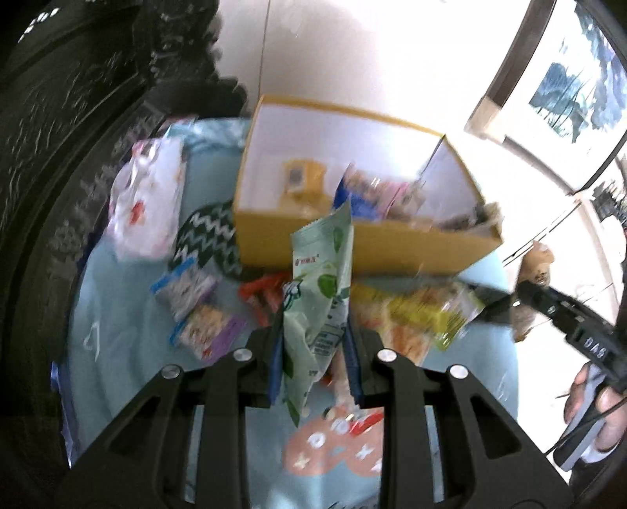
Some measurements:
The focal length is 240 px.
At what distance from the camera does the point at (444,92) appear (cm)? The point at (444,92) sits about 37.9 centimeters away.
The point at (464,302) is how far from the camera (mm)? The camera is 298 millimeters from the point at (464,302).
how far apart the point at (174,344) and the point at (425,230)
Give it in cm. 29.4 centimeters or so.
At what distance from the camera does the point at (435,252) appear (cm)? I'd estimate 25.8 centimeters.
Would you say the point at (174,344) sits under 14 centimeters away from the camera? no
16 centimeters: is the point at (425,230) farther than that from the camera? yes
